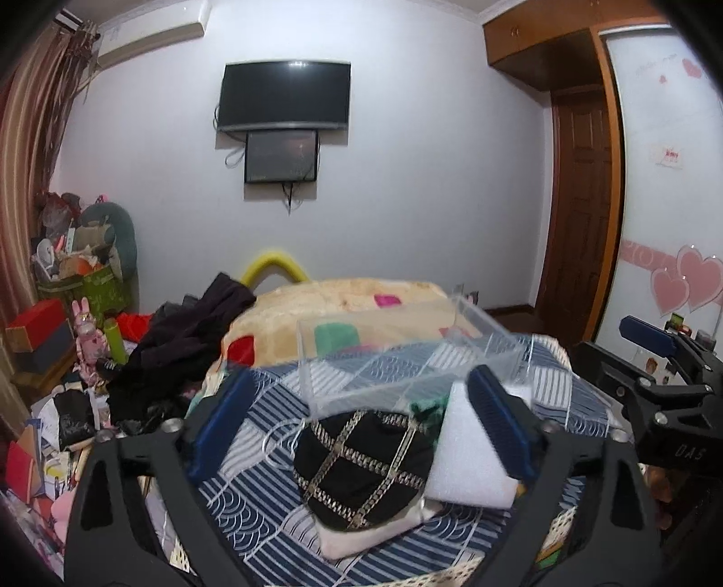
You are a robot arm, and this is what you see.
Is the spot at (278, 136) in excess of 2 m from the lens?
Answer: No.
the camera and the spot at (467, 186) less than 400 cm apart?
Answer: Yes.
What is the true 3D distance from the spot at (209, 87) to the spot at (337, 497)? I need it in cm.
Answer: A straight line from the spot at (209, 87) to the spot at (337, 497) would be 180.7 cm long.
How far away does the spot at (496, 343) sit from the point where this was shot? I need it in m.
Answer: The spot at (496, 343) sits 0.329 m from the camera.
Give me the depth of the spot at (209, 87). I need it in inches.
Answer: The spot at (209, 87) sits 42.4 in from the camera.
